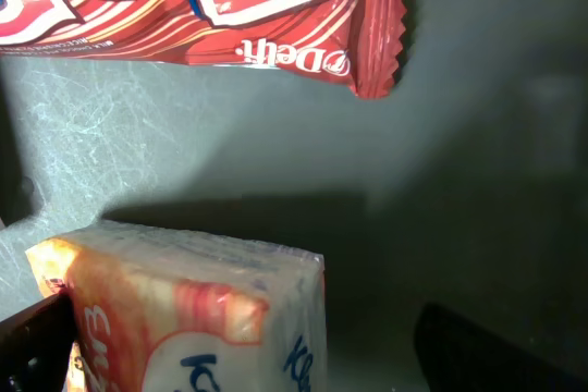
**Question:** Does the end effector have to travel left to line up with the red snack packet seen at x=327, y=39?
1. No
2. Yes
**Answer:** 1.

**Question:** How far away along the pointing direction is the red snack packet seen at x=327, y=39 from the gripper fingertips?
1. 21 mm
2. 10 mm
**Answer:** 2.

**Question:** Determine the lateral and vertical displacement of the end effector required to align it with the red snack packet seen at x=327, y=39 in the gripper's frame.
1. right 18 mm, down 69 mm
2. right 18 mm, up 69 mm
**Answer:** 2.

